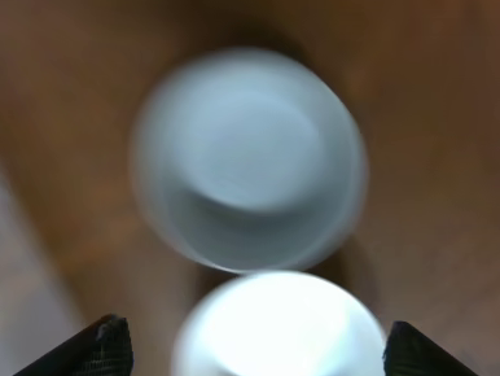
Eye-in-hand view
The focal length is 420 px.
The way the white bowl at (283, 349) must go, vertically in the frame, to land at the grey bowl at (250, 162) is up.
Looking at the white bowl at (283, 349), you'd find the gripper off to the left in this shot.
